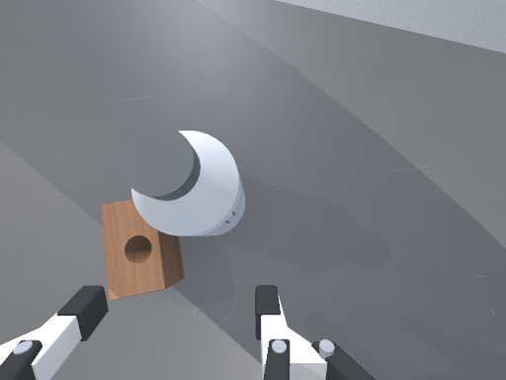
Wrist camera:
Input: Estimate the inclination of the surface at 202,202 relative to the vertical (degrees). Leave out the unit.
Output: 34
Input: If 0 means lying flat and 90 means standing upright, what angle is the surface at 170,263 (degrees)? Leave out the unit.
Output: 90
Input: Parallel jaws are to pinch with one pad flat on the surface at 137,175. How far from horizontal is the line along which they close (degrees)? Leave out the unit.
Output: 90
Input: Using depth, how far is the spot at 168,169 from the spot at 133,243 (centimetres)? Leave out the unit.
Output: 11.8
